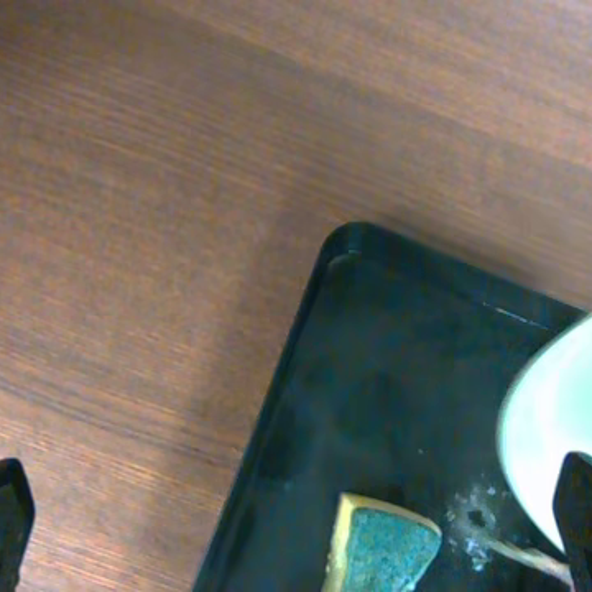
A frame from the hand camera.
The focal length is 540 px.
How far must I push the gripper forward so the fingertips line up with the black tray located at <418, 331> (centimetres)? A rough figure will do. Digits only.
22
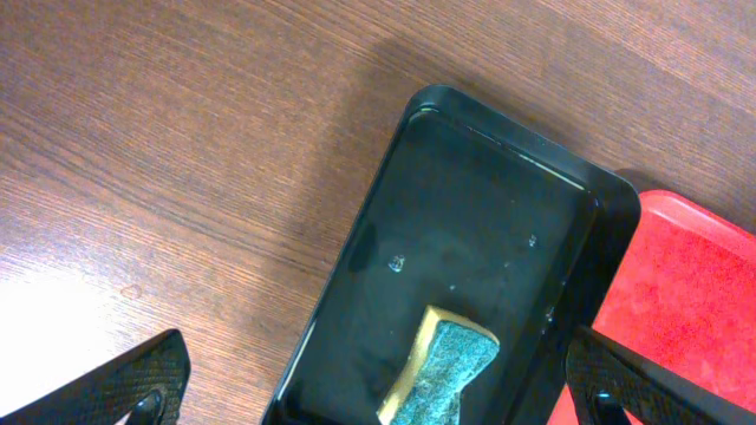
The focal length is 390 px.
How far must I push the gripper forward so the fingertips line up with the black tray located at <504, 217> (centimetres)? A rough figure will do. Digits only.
20
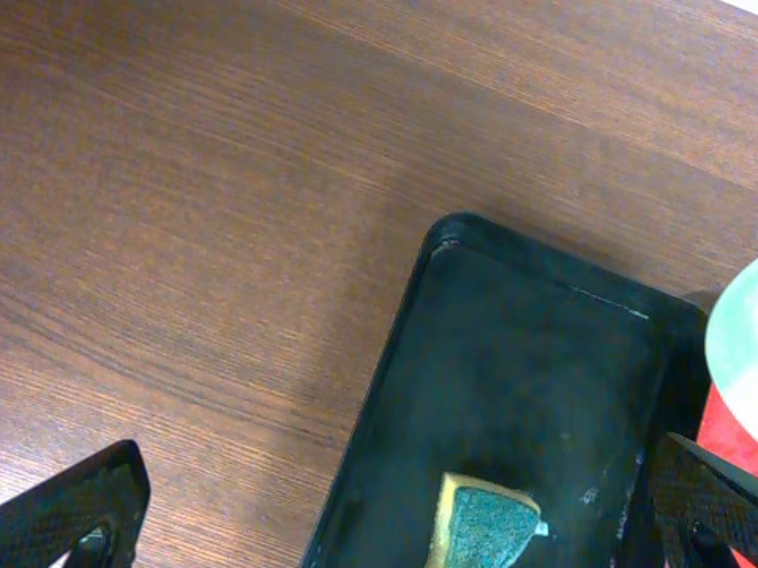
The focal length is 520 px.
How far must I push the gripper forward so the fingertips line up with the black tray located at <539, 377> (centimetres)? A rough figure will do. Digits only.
20
